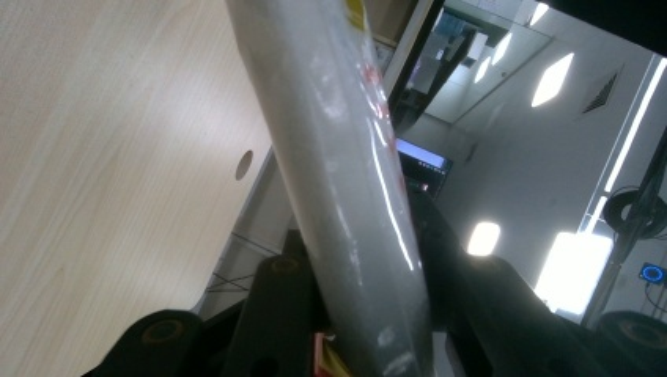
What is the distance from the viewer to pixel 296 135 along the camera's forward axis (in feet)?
0.215

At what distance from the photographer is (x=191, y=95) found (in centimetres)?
30.5

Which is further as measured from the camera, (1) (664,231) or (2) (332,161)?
(1) (664,231)

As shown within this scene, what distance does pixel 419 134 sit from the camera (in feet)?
9.142

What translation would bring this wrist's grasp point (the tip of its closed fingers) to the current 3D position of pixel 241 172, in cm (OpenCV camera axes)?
(-14.6, -3.1, 40.2)

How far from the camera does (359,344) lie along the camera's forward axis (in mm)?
70

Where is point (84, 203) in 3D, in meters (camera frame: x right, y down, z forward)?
(-0.174, 0.011, 0.238)

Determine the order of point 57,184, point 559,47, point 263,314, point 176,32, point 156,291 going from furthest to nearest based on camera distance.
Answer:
point 559,47 → point 156,291 → point 176,32 → point 57,184 → point 263,314

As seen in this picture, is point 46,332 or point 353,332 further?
point 46,332

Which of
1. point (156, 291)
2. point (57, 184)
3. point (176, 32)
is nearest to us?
point (57, 184)

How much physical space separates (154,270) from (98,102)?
234mm

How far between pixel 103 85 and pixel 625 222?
48.81 inches

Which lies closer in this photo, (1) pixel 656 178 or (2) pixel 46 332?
(2) pixel 46 332

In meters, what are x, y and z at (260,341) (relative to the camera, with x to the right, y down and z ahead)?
(-0.012, 0.025, 0.055)

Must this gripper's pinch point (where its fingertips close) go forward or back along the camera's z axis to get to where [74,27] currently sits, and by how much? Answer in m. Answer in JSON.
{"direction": "forward", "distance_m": 0.066}

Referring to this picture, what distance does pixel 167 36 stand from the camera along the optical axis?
0.808 ft

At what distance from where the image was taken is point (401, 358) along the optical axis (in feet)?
0.228

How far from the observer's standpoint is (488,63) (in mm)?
2551

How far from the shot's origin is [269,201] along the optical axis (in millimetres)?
1575

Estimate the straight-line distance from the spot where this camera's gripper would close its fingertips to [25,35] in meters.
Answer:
0.177

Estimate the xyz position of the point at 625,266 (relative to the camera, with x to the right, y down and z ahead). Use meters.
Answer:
(0.831, 0.222, 0.964)

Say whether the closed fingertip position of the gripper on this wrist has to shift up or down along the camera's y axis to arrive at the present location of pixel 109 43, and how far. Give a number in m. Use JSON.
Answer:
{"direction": "up", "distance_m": 0.093}

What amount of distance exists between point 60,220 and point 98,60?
4.28 inches

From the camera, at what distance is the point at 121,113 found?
236 mm

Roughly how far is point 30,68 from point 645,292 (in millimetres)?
1394

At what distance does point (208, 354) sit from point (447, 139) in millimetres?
2924
